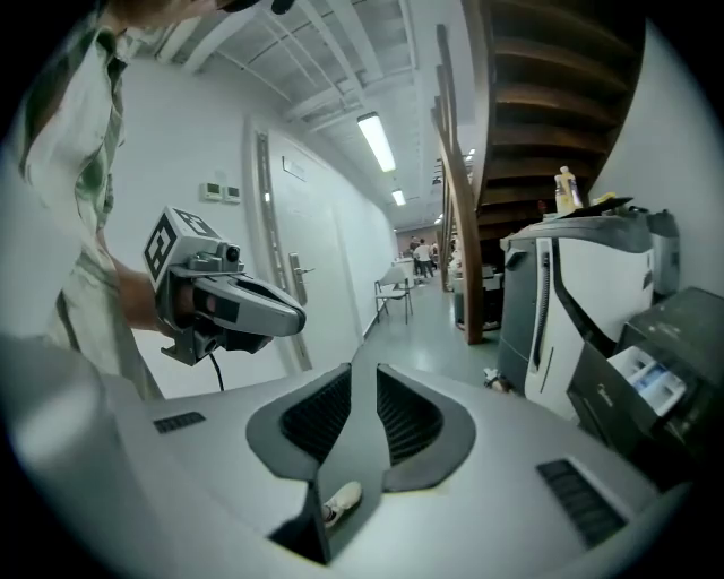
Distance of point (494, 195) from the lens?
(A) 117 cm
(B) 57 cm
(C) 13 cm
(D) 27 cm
(A)
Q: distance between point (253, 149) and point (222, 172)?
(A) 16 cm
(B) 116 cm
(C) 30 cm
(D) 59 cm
(C)
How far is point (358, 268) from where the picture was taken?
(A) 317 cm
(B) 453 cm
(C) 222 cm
(C)
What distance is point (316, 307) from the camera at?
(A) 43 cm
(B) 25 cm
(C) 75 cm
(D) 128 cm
(D)
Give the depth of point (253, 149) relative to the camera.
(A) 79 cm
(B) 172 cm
(A)
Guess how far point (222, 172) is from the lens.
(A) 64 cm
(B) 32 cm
(A)
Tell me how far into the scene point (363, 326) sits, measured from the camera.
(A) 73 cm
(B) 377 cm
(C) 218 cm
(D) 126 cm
(C)
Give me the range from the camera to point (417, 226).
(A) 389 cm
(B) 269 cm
(A)
